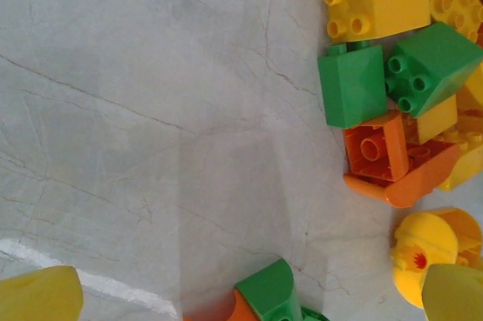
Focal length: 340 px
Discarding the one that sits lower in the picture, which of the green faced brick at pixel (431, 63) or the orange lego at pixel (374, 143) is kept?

The green faced brick.

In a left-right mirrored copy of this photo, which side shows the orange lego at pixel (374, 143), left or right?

Left.

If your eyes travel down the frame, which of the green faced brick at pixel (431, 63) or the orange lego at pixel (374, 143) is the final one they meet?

The orange lego.

